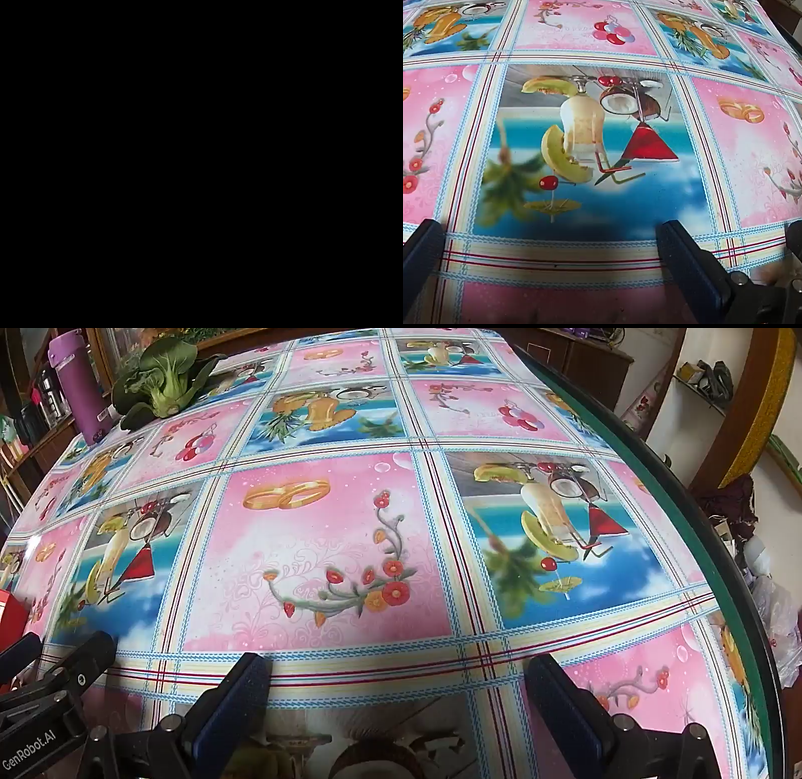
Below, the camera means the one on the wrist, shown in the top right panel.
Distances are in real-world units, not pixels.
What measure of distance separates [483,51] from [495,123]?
3.31 inches

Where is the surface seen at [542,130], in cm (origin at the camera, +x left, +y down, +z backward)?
(3.4, -1.8, -14.3)

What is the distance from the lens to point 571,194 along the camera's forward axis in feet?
0.408

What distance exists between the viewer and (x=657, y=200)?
13.1 cm

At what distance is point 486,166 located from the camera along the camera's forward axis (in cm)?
12.3

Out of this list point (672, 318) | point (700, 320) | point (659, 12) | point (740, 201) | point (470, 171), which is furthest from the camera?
point (659, 12)

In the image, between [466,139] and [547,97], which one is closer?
[466,139]

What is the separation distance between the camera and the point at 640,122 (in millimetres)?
159

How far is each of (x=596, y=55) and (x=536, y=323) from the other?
0.187 meters

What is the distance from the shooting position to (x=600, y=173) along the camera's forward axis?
13.4 centimetres

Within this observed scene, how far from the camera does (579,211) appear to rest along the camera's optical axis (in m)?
0.120

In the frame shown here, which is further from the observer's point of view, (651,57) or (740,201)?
(651,57)

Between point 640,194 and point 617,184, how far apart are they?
1.4cm

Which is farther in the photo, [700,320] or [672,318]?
[672,318]

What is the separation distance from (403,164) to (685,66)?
22.6cm

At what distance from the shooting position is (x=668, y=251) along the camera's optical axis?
10.6 centimetres

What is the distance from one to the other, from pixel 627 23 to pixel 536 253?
234mm

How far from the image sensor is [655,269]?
0.363 ft

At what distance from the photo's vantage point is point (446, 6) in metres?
0.225

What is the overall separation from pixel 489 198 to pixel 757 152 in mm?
181

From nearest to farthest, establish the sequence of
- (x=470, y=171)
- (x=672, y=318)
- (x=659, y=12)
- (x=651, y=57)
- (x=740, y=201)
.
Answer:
(x=672, y=318)
(x=470, y=171)
(x=740, y=201)
(x=651, y=57)
(x=659, y=12)

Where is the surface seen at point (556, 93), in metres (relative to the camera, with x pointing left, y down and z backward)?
(0.029, -0.045, -0.161)

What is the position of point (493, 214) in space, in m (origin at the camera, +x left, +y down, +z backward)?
(0.051, 0.026, -0.110)
